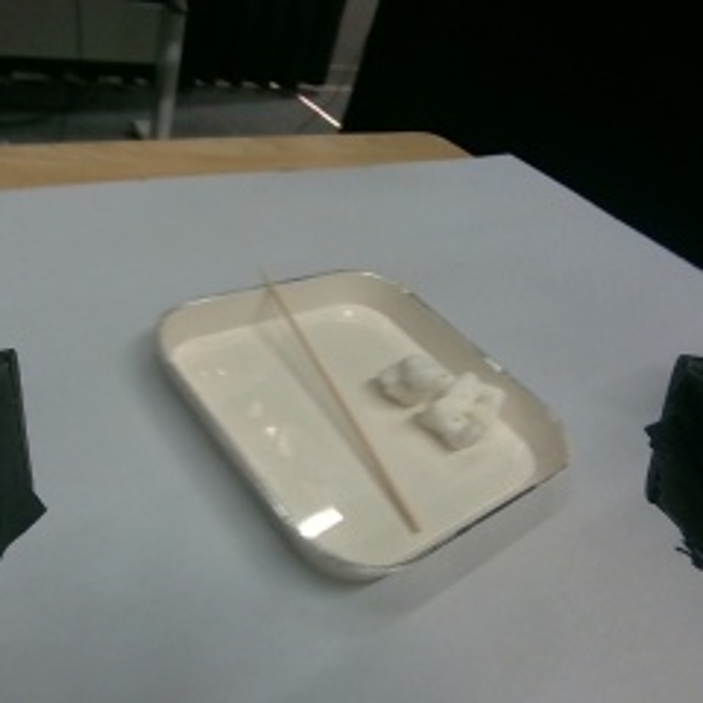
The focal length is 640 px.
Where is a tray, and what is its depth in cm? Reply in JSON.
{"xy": [241, 367], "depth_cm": 28.9}
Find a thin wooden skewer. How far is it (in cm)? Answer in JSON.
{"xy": [297, 329], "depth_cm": 31.8}
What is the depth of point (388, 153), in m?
0.584
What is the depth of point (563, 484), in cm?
28.4
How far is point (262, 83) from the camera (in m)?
2.443
